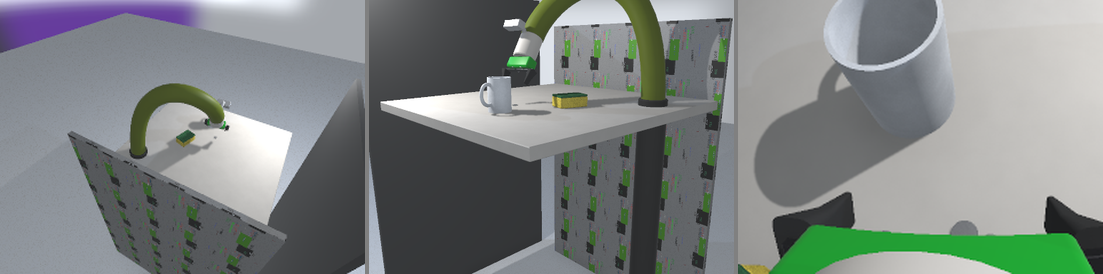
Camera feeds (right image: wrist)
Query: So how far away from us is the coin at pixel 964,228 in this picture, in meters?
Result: 0.216
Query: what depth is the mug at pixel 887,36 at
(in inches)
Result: 9.0
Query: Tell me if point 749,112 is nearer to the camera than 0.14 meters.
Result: no
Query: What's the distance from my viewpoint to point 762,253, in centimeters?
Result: 23.5
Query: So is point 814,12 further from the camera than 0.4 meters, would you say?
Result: no
